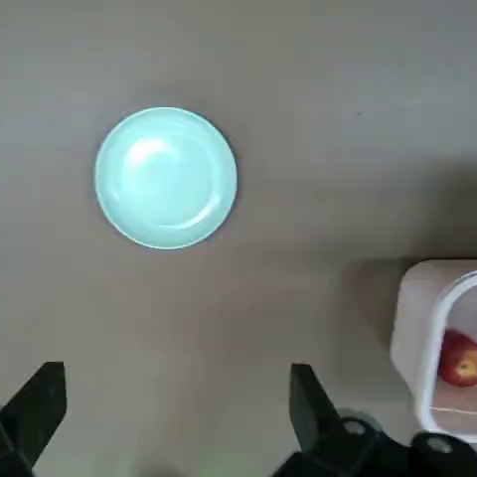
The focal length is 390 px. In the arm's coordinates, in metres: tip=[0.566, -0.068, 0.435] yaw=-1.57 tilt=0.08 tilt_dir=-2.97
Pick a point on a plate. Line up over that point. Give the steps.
Plate: pixel (166, 176)
Spot straight below the gripper: (195, 218)
Gap right in the picture ≈ -0.041 m
Gap up in the picture ≈ 0.062 m
Picture right, in the arm's axes = (cos(yaw), sin(yaw)) = (cos(-1.57), sin(-1.57)) = (0.001, -1.000)
Picture up, in the arm's axes = (-sin(yaw), cos(yaw)) = (1.000, 0.001)
Move = gap right × picture right + gap up × picture up = -0.041 × (0.001, -1.000) + 0.062 × (1.000, 0.001) = (0.062, 0.041) m
Goal = tip + move = (0.566, -0.068) + (0.062, 0.041) = (0.628, -0.027) m
Length of the move = √(0.062² + 0.041²) = 0.074 m
Lined up to begin with (within 0.02 m)? 0.074 ≥ 0.02, so no
